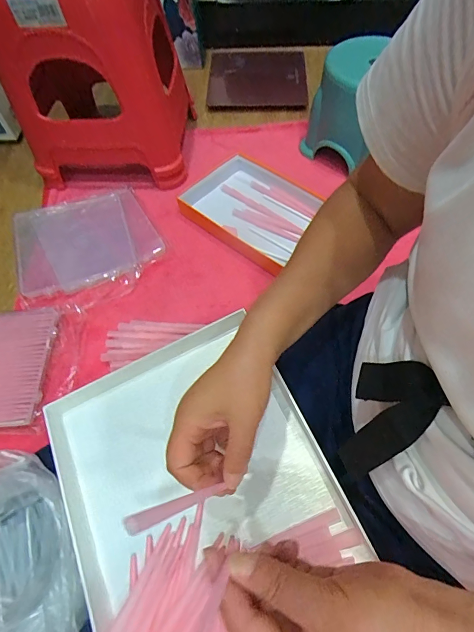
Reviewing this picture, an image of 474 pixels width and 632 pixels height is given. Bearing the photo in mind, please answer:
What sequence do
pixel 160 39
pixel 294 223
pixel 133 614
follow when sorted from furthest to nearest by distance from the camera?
pixel 160 39 → pixel 294 223 → pixel 133 614

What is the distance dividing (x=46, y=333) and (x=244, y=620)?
0.562m

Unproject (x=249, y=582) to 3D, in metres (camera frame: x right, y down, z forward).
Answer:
(0.008, 0.160, 0.207)

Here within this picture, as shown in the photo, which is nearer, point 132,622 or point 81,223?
point 132,622

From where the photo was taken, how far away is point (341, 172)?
836 mm

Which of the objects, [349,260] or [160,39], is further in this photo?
[160,39]

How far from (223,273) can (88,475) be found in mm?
408

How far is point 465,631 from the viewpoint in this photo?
175 mm

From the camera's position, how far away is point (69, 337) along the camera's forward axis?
654mm

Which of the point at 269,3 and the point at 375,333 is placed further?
the point at 269,3

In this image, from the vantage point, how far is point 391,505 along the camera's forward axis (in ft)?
0.971

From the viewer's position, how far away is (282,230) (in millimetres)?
761

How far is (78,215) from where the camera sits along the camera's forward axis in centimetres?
79.9

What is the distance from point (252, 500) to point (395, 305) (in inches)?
9.50

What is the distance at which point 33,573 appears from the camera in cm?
38.5

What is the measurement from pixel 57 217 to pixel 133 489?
0.596m

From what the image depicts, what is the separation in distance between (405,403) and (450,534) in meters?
0.114

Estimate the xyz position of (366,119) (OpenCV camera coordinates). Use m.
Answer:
(0.106, -0.154, 0.299)

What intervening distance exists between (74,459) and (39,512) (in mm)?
70

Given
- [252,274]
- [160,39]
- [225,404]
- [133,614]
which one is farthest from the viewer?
[160,39]

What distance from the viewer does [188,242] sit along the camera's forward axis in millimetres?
750

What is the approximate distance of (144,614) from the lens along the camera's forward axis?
1.056 feet

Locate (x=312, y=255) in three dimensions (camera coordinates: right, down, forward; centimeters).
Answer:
(7.6, -5.7, 35.6)
